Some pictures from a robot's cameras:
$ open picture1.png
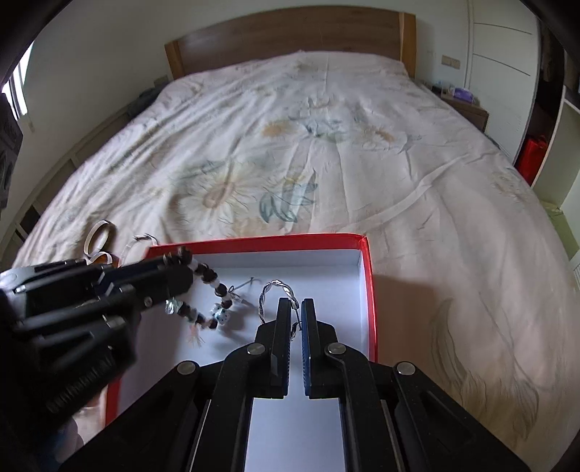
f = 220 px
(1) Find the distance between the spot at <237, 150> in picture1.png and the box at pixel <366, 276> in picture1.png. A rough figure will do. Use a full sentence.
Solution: The distance separating the spot at <237, 150> in picture1.png and the box at pixel <366, 276> in picture1.png is roughly 32 cm.
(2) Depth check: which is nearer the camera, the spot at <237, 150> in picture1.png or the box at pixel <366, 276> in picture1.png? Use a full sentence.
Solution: Checking the spot at <237, 150> in picture1.png against the box at pixel <366, 276> in picture1.png, the one with less depth is the box at pixel <366, 276> in picture1.png.
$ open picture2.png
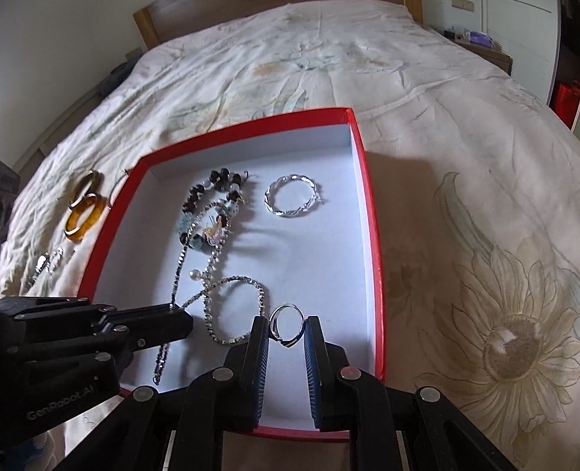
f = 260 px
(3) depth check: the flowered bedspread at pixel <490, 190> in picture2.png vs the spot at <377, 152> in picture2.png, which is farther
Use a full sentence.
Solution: Of the flowered bedspread at pixel <490, 190> in picture2.png and the spot at <377, 152> in picture2.png, the more distant from the viewpoint is the spot at <377, 152> in picture2.png.
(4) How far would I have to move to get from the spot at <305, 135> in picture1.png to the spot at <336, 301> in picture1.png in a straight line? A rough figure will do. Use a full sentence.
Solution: The distance of the spot at <305, 135> in picture1.png from the spot at <336, 301> in picture1.png is about 31 cm.
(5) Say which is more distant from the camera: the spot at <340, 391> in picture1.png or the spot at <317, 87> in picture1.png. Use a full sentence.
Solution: Of the two, the spot at <340, 391> in picture1.png and the spot at <317, 87> in picture1.png, the farther is the spot at <317, 87> in picture1.png.
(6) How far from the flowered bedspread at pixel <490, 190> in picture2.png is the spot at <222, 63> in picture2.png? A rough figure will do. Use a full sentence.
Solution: distance from the spot at <222, 63> in picture2.png to the flowered bedspread at pixel <490, 190> in picture2.png is roughly 66 cm
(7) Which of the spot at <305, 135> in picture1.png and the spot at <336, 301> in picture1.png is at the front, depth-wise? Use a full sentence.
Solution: Comparing the spot at <305, 135> in picture1.png with the spot at <336, 301> in picture1.png, the nearer to the camera is the spot at <336, 301> in picture1.png.
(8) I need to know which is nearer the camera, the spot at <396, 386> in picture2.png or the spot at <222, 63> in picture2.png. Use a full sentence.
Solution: The nearer to the camera, of the spot at <396, 386> in picture2.png and the spot at <222, 63> in picture2.png, is the spot at <396, 386> in picture2.png.
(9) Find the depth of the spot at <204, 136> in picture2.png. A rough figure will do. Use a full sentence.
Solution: The distance from the camera to the spot at <204, 136> in picture2.png is 21 cm.
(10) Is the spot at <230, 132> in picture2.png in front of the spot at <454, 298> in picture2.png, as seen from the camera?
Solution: No.
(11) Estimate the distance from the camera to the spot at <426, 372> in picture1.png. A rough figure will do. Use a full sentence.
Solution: The camera sees the spot at <426, 372> in picture1.png at a depth of 13 cm.
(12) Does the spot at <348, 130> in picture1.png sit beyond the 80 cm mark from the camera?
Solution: No.
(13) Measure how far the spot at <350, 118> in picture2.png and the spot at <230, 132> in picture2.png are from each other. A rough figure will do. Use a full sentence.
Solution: The vector from the spot at <350, 118> in picture2.png to the spot at <230, 132> in picture2.png has a length of 10 cm.
